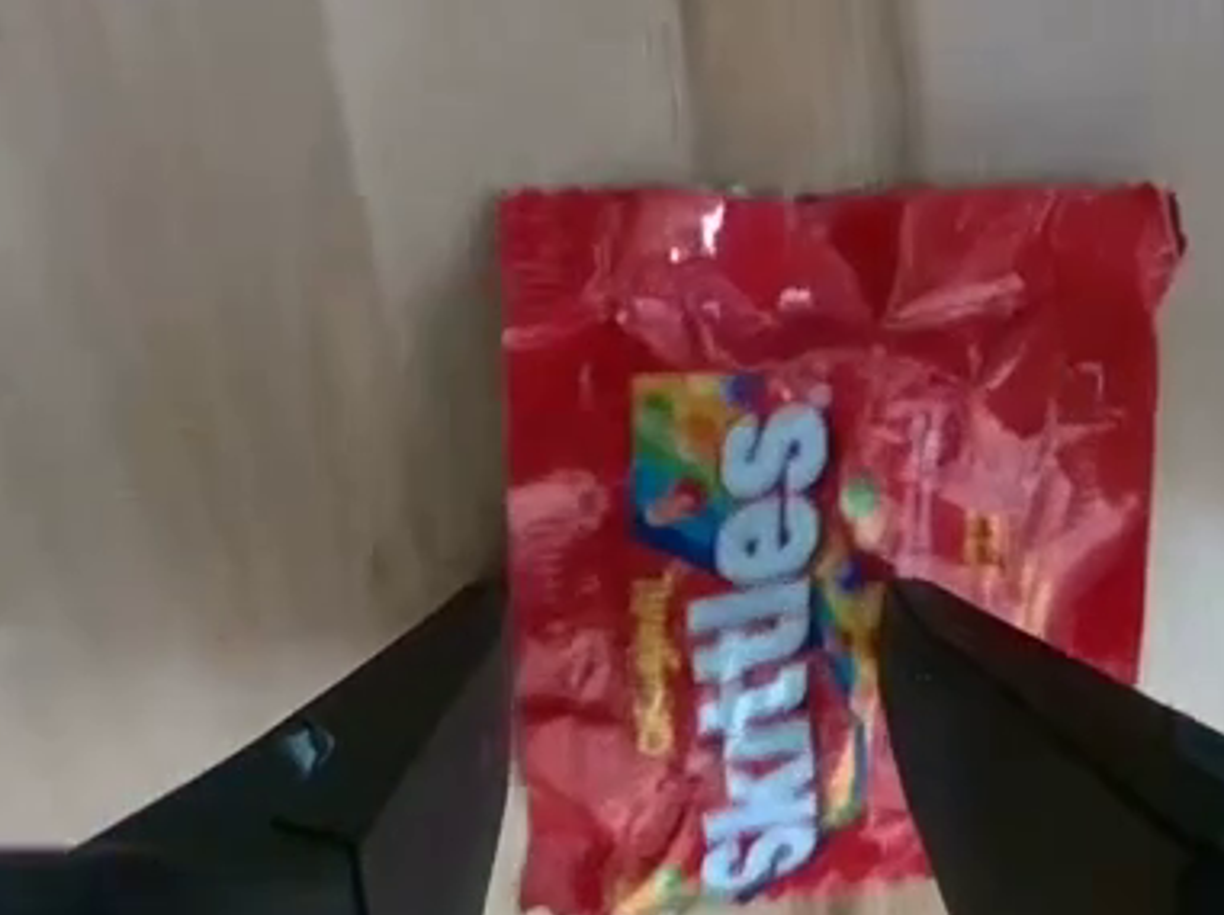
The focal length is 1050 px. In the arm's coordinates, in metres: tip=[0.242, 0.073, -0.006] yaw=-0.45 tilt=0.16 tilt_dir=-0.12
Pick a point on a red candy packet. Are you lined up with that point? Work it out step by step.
Red candy packet: at (824, 576)
Where the gripper would land: (726, 637)
Offset right in the image: about 0.010 m
Offset up in the image: about 0.007 m
Image right, in the arm's axes = (cos(yaw), sin(yaw)) = (cos(-0.45), sin(-0.45)) = (0.900, -0.435)
Image up, in the arm's axes = (-sin(yaw), cos(yaw)) = (0.435, 0.900)
Move = offset right * image right + offset up * image up = 0.010 * (0.900, -0.435) + 0.007 * (0.435, 0.900) = (0.012, 0.002) m
Goal = tip + move = (0.242, 0.073) + (0.012, 0.002) = (0.254, 0.075) m
Distance to move = sqrt(0.012^2 + 0.002^2) = 0.012 m
Lined up (within 0.02 m)? 0.012 < 0.02, so yes
